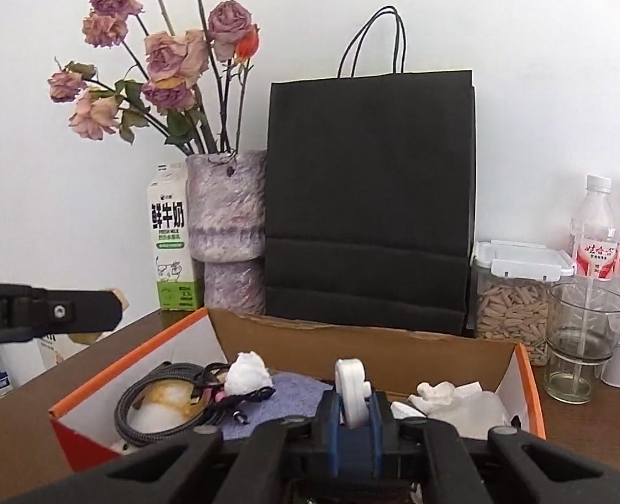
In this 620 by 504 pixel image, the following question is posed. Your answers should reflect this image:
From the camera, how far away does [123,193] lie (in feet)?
2.58

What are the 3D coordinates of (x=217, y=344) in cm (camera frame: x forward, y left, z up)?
(44.6, 10.5, -10.1)

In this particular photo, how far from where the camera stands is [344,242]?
48.4 cm

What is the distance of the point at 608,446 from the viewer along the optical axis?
261mm

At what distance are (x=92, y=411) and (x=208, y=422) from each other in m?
0.10

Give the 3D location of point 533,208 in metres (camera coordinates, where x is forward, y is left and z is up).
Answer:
(0.480, -0.289, 0.064)

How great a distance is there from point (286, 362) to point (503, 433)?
358mm

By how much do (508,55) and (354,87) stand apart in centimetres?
21.5

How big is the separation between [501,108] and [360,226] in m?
0.25

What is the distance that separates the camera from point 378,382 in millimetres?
386

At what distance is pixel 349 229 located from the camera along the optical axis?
47.9 cm

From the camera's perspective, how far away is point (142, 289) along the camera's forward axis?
0.82 m

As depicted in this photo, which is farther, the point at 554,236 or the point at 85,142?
the point at 85,142

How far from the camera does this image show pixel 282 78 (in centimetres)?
58.7

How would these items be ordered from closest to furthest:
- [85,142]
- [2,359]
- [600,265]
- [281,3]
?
[600,265] → [281,3] → [85,142] → [2,359]

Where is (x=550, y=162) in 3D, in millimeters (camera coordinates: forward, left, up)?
(459, -304, 125)

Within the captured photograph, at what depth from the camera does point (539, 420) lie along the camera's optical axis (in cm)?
21.6

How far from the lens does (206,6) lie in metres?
0.61

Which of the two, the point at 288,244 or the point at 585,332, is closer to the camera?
the point at 585,332

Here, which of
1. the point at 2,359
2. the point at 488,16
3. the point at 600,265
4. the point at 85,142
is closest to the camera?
the point at 600,265

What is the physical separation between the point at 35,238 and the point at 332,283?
3.147ft

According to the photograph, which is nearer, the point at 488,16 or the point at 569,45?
the point at 569,45

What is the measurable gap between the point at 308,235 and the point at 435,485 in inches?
17.60
